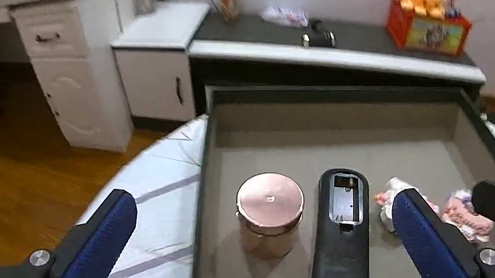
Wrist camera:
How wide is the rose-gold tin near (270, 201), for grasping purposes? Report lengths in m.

Something like 0.04 m.

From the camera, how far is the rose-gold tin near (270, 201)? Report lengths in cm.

The depth is 20 cm.

